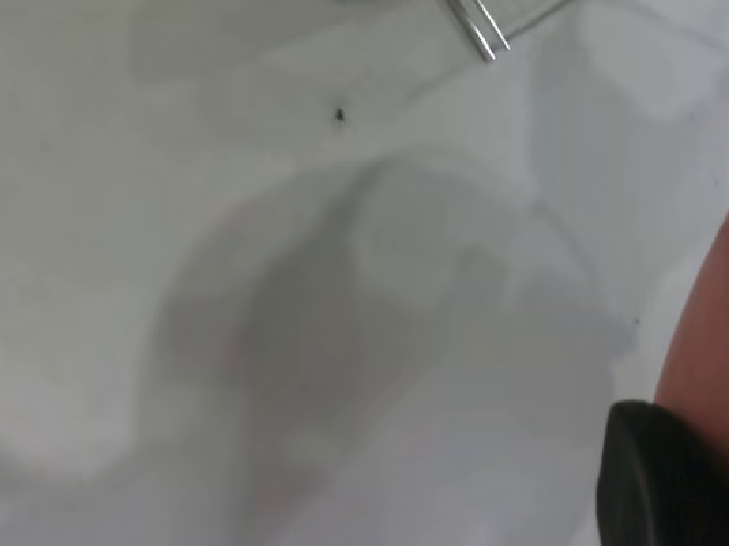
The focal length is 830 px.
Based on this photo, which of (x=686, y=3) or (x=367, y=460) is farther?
(x=686, y=3)

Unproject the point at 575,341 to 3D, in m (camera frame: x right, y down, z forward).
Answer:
(0.100, 0.032, 0.397)

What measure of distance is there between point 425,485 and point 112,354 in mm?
138

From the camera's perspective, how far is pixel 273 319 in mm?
320

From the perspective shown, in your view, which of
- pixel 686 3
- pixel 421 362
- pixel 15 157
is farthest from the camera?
pixel 686 3

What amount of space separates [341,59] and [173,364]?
0.486ft

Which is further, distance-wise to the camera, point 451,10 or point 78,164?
point 451,10

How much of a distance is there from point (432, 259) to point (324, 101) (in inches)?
3.21

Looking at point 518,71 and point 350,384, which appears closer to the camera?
point 350,384

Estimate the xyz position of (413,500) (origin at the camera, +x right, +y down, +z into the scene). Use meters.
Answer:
(0.020, 0.092, 0.338)

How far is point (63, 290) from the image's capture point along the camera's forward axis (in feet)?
0.929

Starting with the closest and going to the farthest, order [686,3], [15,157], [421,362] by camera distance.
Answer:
[15,157] → [421,362] → [686,3]

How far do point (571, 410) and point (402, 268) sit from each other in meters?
0.109

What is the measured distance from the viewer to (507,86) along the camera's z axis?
0.400 meters

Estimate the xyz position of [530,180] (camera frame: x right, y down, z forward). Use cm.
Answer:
(7.9, -4.4, 39.8)

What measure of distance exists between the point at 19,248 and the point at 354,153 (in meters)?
0.139

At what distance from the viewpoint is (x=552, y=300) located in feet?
1.291

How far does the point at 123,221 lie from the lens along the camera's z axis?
29.7 cm

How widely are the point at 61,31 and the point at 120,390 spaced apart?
0.129 metres

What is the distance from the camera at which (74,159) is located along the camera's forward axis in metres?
0.292

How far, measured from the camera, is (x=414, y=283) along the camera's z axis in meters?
0.355

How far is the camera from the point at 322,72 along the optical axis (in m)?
0.349

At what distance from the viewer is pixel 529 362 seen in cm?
38.0
